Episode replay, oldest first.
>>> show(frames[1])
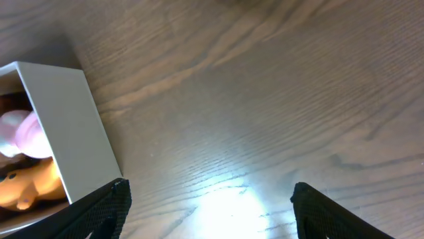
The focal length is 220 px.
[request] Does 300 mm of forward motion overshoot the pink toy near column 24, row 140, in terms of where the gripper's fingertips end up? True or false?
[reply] True
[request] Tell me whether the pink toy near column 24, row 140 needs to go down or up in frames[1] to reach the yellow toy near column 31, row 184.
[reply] down
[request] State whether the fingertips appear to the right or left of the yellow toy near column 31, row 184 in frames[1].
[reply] right
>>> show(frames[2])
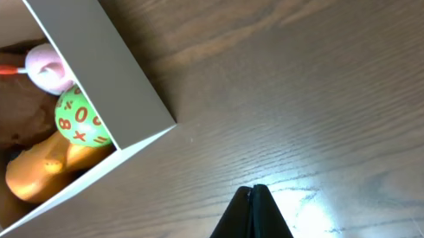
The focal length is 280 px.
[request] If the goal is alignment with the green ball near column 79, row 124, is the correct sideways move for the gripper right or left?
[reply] left
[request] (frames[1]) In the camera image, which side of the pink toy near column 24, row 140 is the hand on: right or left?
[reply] right
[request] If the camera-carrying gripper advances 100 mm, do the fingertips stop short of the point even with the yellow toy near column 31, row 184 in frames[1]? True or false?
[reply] True
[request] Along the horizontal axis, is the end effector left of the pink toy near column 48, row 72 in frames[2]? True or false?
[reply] False
